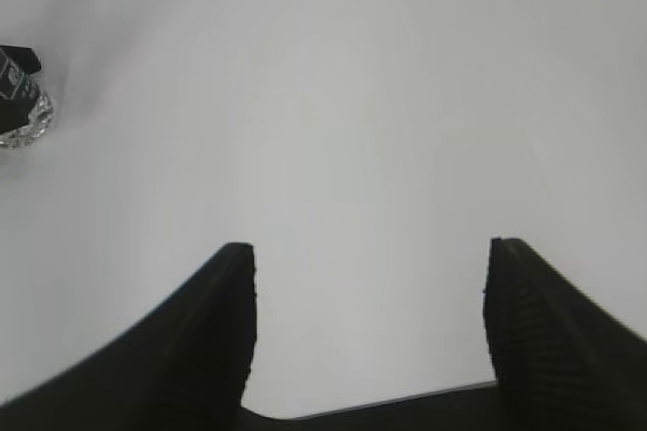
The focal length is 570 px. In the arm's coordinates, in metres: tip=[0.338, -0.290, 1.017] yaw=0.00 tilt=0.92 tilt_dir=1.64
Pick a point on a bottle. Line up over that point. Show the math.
Bottle: pixel (27, 113)
Spot straight below the gripper: (405, 405)
Gap right in the picture ≈ -0.294 m
Gap up in the picture ≈ 0.223 m
Picture right, in the arm's axes = (cos(yaw), sin(yaw)) = (cos(0.00), sin(0.00)) = (1.000, 0.000)
Picture up, in the arm's axes = (-sin(yaw), cos(yaw)) = (0.000, 1.000)
Move = gap right × picture right + gap up × picture up = -0.294 × (1.000, 0.000) + 0.223 × (0.000, 1.000) = (-0.294, 0.223) m
New position = tip + move = (0.338, -0.290) + (-0.294, 0.223) = (0.044, -0.067) m
Distance to move = √((-0.294)² + 0.223²) = 0.369 m
Lined up before moving (within 0.02 m)? 0.369 ≥ 0.02, so no
